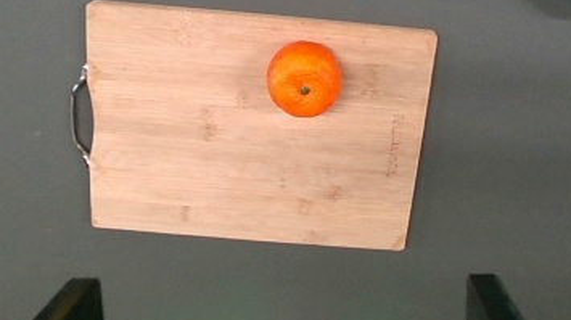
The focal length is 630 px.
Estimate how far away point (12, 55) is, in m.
0.603
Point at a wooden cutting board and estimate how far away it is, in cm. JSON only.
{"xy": [195, 155], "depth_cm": 62.5}
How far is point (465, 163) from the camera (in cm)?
64.8
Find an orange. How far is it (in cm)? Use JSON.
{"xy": [306, 77], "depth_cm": 54.3}
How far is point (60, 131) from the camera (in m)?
0.627
